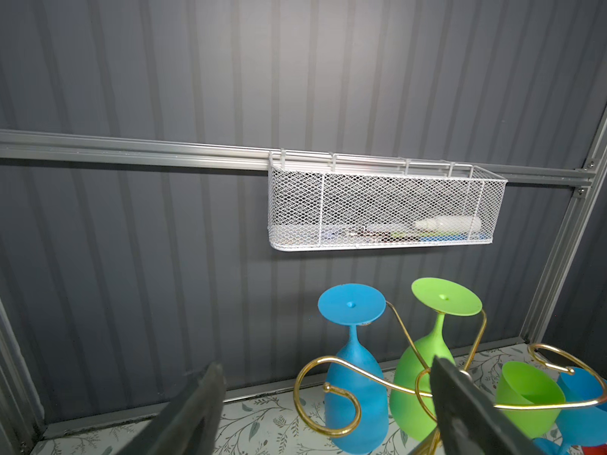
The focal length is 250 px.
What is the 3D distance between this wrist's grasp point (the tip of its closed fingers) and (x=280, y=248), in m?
0.269

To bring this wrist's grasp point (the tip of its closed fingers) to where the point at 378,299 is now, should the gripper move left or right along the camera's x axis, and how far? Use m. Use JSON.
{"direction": "right", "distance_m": 0.078}

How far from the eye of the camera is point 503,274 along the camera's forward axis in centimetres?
63.3

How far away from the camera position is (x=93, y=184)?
41.2cm

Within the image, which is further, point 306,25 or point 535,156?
point 535,156

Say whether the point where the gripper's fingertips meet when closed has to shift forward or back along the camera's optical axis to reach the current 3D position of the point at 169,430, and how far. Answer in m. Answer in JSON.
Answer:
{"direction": "back", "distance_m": 0.027}

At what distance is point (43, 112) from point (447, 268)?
0.766m

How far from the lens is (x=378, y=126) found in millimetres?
453

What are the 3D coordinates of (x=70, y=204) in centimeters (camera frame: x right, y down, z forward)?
(-34.3, -3.2, 41.6)

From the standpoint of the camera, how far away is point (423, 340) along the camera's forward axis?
1.012 ft

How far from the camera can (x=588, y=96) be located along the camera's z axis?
50.8 cm

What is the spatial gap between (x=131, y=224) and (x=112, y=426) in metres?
0.362

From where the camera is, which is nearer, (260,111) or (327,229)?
(327,229)

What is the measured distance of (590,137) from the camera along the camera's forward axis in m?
0.546

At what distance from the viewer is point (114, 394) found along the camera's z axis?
535 mm

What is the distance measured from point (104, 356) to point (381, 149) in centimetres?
62.6

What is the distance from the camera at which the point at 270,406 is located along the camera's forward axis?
52.7 cm

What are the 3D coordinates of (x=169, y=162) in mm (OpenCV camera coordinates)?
(-196, -90, 399)

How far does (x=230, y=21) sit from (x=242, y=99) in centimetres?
9.4

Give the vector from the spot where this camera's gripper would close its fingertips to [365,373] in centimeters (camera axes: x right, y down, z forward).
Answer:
(4.5, 6.4, 11.8)

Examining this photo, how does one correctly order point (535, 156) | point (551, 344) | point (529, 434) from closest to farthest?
point (529, 434) → point (535, 156) → point (551, 344)

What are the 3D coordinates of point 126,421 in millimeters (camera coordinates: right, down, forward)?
(-330, 341, 513)

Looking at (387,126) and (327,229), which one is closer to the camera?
(327,229)

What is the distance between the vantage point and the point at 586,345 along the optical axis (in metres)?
0.588

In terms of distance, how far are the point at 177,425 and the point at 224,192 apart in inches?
15.93

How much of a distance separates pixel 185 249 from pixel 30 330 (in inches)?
10.71

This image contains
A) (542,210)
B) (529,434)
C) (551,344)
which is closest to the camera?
(529,434)
